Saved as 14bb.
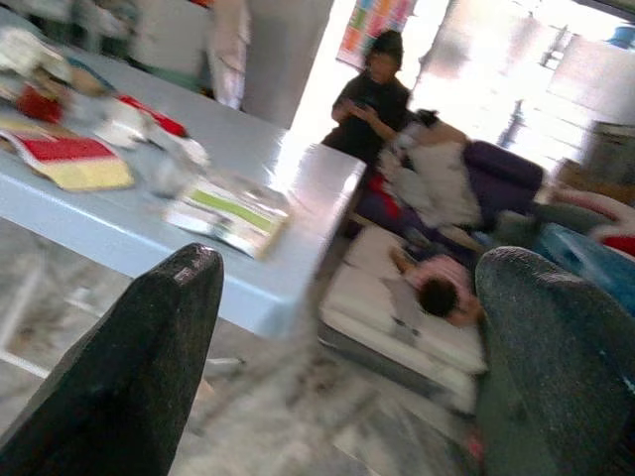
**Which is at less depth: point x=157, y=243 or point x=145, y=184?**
Point x=157, y=243

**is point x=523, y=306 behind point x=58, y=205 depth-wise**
No

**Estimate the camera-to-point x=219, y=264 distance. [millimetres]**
98mm

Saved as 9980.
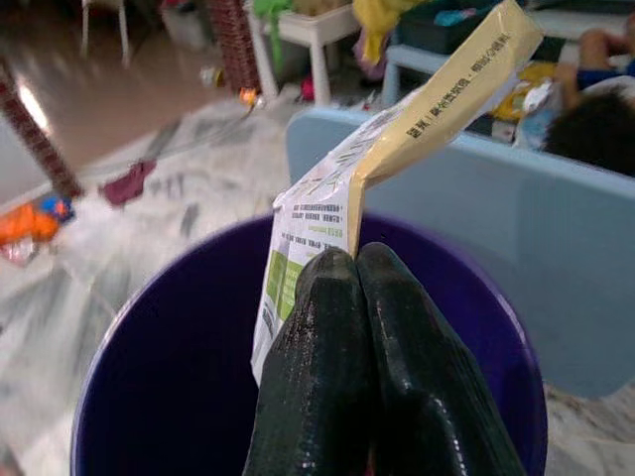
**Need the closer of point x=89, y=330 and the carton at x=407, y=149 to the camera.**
The carton at x=407, y=149

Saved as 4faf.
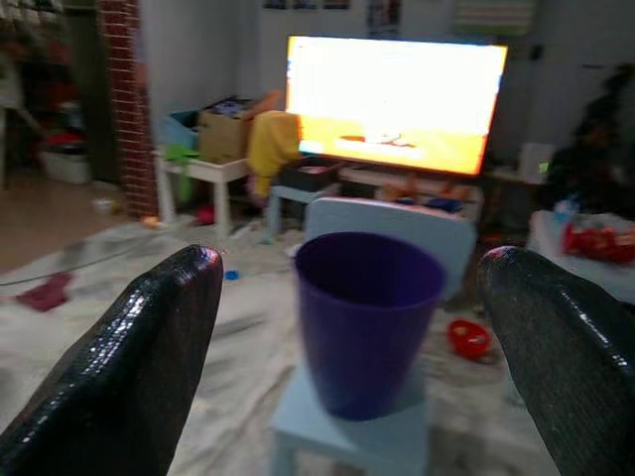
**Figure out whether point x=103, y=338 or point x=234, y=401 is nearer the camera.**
Point x=103, y=338

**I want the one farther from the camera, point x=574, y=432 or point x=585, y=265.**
Point x=585, y=265

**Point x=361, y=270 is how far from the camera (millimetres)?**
856mm

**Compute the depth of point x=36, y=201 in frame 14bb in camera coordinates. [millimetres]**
337mm

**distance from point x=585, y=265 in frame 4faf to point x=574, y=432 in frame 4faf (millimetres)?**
1183mm

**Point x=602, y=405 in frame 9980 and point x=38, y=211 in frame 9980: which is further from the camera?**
Point x=38, y=211 in frame 9980

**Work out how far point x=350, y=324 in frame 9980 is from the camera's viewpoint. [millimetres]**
65mm

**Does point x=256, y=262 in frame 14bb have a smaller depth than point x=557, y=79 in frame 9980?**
Yes

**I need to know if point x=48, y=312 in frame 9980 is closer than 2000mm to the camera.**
Yes

